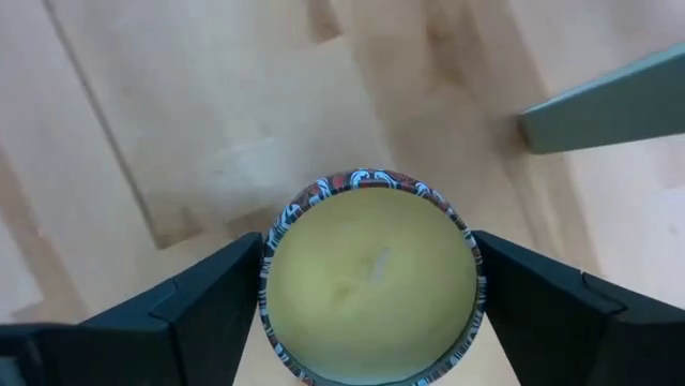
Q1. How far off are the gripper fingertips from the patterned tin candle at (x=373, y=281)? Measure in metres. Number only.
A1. 0.014

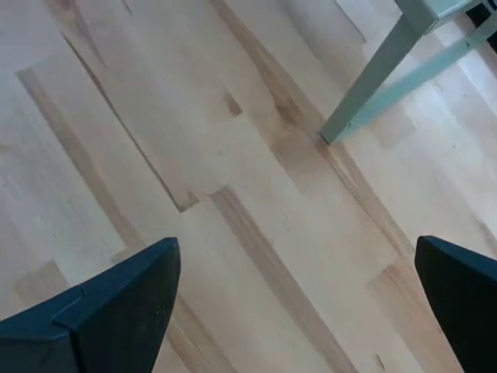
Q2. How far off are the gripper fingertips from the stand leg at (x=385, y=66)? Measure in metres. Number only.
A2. 0.145

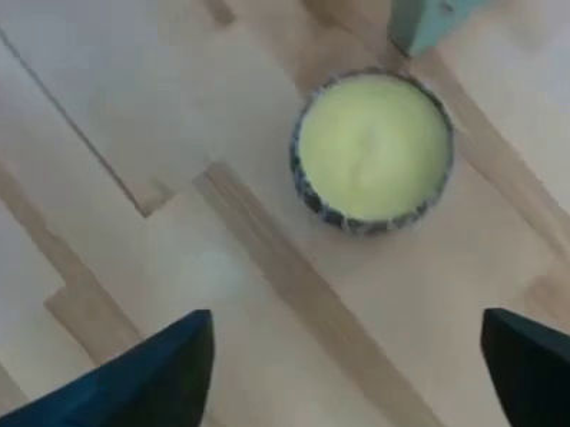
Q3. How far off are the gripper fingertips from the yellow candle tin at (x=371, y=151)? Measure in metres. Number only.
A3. 0.087

